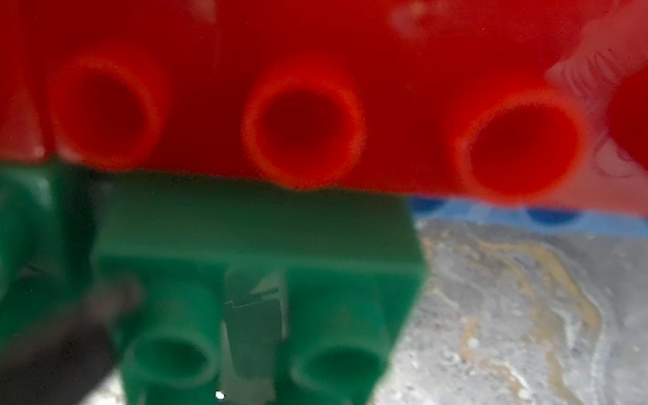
pixel (522, 401) depth:
12.9 cm
pixel (642, 400) depth:
13.0 cm
pixel (436, 294) distance from lens:
11.0 cm
distance from pixel (490, 370) to pixel (642, 400):
3.6 cm
est. distance pixel (577, 264) to pixel (598, 353):
2.6 cm
pixel (598, 353) distance from viewpoint:
12.1 cm
pixel (633, 243) distance to camera:
10.4 cm
pixel (577, 264) depth estimate:
10.7 cm
